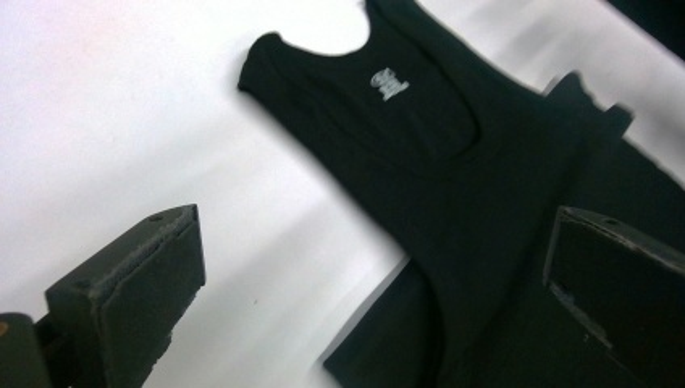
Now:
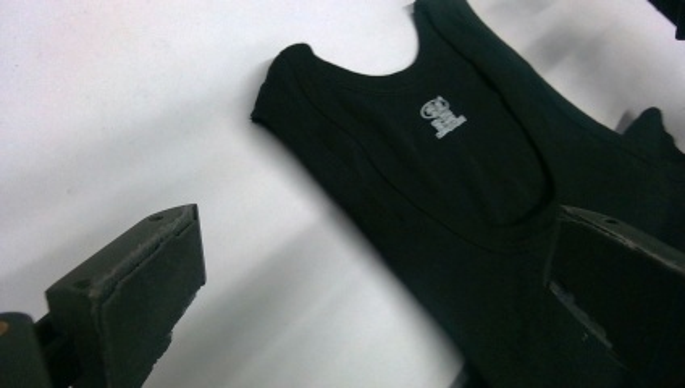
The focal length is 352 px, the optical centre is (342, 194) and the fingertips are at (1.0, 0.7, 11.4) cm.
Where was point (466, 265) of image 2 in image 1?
[406, 189]
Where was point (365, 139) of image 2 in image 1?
[326, 101]
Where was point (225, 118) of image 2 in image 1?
[218, 89]
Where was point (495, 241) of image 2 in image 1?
[430, 172]
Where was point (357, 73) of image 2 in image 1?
[319, 54]
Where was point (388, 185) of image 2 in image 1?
[344, 133]
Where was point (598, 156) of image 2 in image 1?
[520, 108]
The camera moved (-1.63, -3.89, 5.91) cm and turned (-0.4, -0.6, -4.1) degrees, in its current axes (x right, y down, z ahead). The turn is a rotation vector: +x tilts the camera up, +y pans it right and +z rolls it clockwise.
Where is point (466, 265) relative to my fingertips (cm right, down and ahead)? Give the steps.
Same point in image 1: (406, 189)
Lens distortion: small
Without the rotation = (406, 189) rotated by (0.4, 0.6, 4.1) degrees = (410, 191)
Disparity in y = 191 - 265 = -74 px
Pixels from centre = 191 - 194 = -3 px
Depth = (focal length * move down - pixels from centre * move ahead) / disparity = (352 * (-3.89) - (-3) * 5.91) / (-74) = (-1369.28 - (-17.73)) / (-74) = -1351.55 / (-74) = 18.3 cm
Right of the camera = (x - centre x) * depth / focal length = (466 - 342) * 18.3 / 352 = 6.4 cm
Down from the camera = (y - centre y) * depth / focal length = (265 - 194) * 18.3 / 352 = 3.7 cm
Offset = (right, down, depth) - fingertips = (6.4, 3.7, 18.3) - (1.0, 0.7, 11.4) = (5.4, 3.0, 6.9) cm
Would closing now pinch that exact spot? no
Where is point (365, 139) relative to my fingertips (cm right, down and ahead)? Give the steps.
Same point in image 1: (326, 101)
Lens distortion: small
Without the rotation = (326, 101) rotated by (0.4, 0.6, 4.1) degrees = (336, 98)
Disparity in y = 98 - 139 = -41 px
Pixels from centre = 98 - 194 = -96 px
Depth = (focal length * move down - pixels from centre * move ahead) / disparity = (352 * (-3.89) - (-96) * 5.91) / (-41) = (-1369.28 - (-567.36)) / (-41) = -801.92 / (-41) = 19.6 cm
Right of the camera = (x - centre x) * depth / focal length = (365 - 342) * 19.6 / 352 = 1.3 cm
Down from the camera = (y - centre y) * depth / focal length = (139 - 194) * 19.6 / 352 = -3.1 cm
Offset = (right, down, depth) - fingertips = (1.3, -3.1, 19.6) - (1.0, 0.7, 11.4) = (0.3, -3.8, 8.2) cm
Would closing now pinch that exact spot? no
